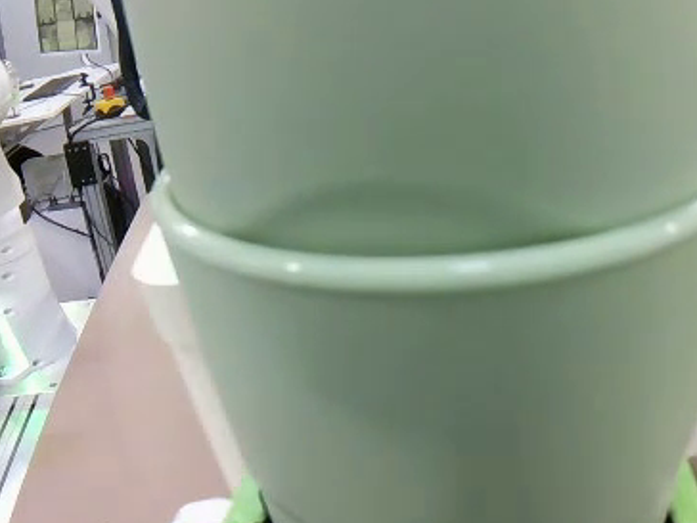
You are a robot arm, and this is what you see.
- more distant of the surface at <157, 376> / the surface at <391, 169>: the surface at <157, 376>
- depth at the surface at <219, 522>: 4.2 inches
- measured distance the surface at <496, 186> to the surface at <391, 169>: 0.4 inches
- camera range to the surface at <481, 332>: 2.5 inches
